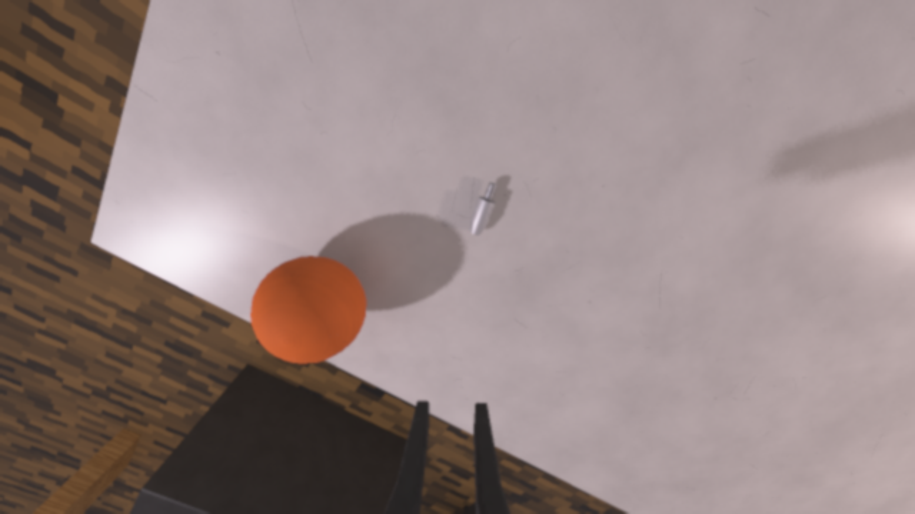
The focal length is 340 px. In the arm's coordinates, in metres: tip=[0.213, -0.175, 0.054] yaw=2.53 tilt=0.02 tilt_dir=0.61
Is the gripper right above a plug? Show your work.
Plug: pixel (483, 210)
Where the gripper would land: (458, 263)
Error right in the image ~ 0.015 m
Error up in the image ~ 0.043 m
Image right, in the arm's axes = (cos(yaw), sin(yaw)) = (cos(2.53), sin(2.53)) = (-0.819, 0.574)
Image up, in the arm's axes = (-sin(yaw), cos(yaw)) = (-0.574, -0.819)
Move = error right * image right + error up * image up = 0.015 * (-0.819, 0.574) + 0.043 * (-0.574, -0.819) = (-0.037, -0.027) m
Goal = tip + move = (0.213, -0.175) + (-0.037, -0.027) = (0.176, -0.202) m
Length of the move = sqrt((-0.037)**2 + (-0.027)**2) = 0.046 m
Lined up (within 0.02 m)? 0.046 >= 0.02, so no
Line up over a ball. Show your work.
Ball: pixel (308, 309)
Where the gripper would land: (458, 263)
Error right in the image ~ -0.081 m
Error up in the image ~ -0.002 m
Image right, in the arm's axes = (cos(yaw), sin(yaw)) = (cos(2.53), sin(2.53)) = (-0.819, 0.574)
Image up, in the arm's axes = (-sin(yaw), cos(yaw)) = (-0.574, -0.819)
Move = error right * image right + error up * image up = -0.081 * (-0.819, 0.574) + (-0.002) * (-0.574, -0.819) = (0.067, -0.045) m
Goal = tip + move = (0.213, -0.175) + (0.067, -0.045) = (0.280, -0.220) m
Length of the move = sqrt(0.067**2 + (-0.045)**2) = 0.081 m
Lined up to begin with (within 0.02 m)? 0.081 >= 0.02, so no
